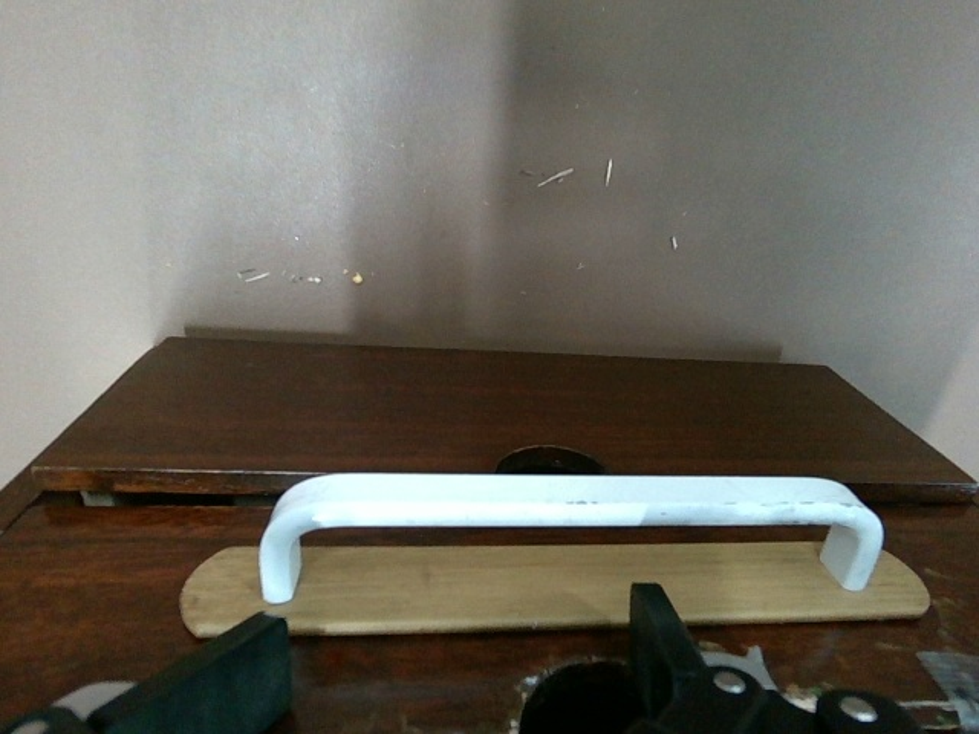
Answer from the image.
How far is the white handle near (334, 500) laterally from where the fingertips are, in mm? 28 left
